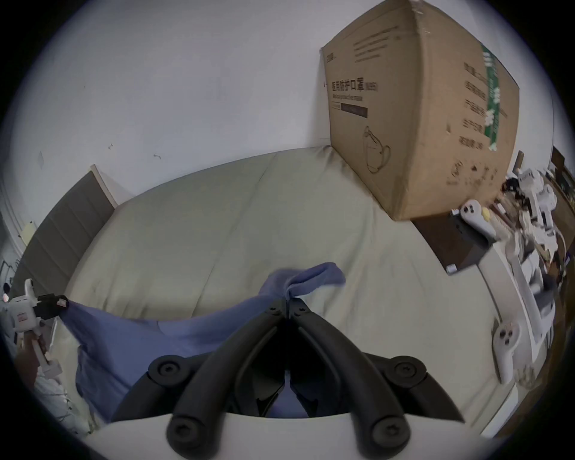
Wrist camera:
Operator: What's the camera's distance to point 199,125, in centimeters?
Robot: 64.5 centimeters
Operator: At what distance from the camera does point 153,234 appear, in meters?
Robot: 0.438 meters
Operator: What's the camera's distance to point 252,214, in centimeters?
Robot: 42.0 centimeters
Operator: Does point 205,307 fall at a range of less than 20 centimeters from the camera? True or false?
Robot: false
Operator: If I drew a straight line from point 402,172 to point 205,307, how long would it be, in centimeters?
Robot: 44.6 centimeters
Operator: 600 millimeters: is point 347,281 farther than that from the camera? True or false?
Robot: false
